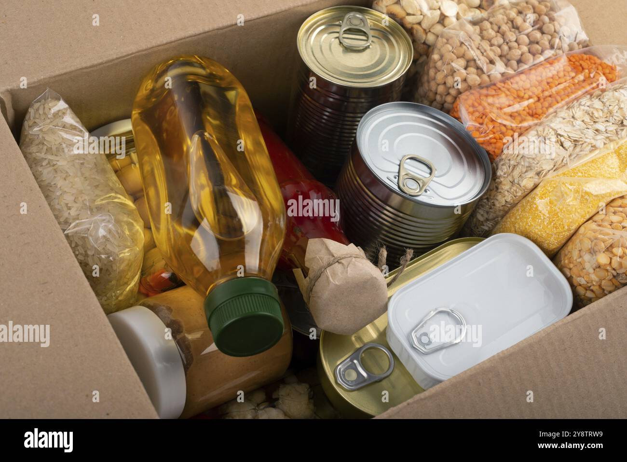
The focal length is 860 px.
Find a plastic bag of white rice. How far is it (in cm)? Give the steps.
Position in the image: (85, 200)
Endpoints: (38, 98), (132, 303)
Size in the image = √((132 − 38)² + (303 − 98)²) = 226 px
Actual size ≈ 12.6 cm
Distance from the camera = focal length × actual size / size in the image = 860 × 12.6 / 226 = 47.9 cm
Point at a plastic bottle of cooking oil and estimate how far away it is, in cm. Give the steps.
Position in the image: (212, 196)
Endpoints: (174, 58), (254, 352)
Size in the image = √((254 − 174)² + (352 − 58)²) = 305 px
Actual size ≈ 17.0 cm
Distance from the camera = focal length × actual size / size in the image = 860 × 17.0 / 305 = 47.9 cm
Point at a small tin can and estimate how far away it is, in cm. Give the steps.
Position in the image: (475, 307)
Endpoints: (392, 349), (555, 267)
Size in the image = √((555 − 392)² + (349 − 267)²) = 182 px
Actual size ≈ 10.6 cm
Distance from the camera = focal length × actual size / size in the image = 860 × 10.6 / 182 = 50.1 cm
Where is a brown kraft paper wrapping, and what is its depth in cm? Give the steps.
Position in the image: (341, 286)
Endpoints: (309, 240), (366, 324)
Size in the image = √((366 − 309)² + (324 − 240)²) = 102 px
Actual size ≈ 5.6 cm
Distance from the camera = focal length × actual size / size in the image = 860 × 5.6 / 102 = 47.2 cm
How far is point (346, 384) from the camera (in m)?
0.490
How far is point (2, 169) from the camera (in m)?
0.454
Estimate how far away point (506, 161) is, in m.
0.520
